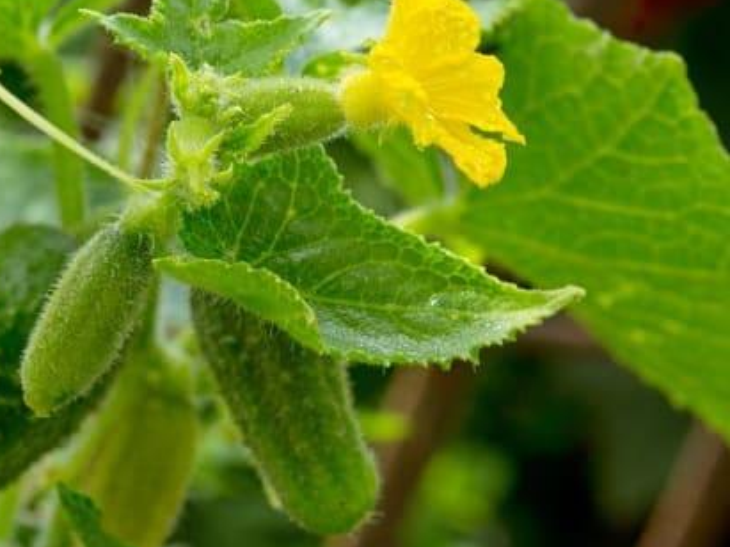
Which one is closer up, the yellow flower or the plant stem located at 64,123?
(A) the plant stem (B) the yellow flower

B

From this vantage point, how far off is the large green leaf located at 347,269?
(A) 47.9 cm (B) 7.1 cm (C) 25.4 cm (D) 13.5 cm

A

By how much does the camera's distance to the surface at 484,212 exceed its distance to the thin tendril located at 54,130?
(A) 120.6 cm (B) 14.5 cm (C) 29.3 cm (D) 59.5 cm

B

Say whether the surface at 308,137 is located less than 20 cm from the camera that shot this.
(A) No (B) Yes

A

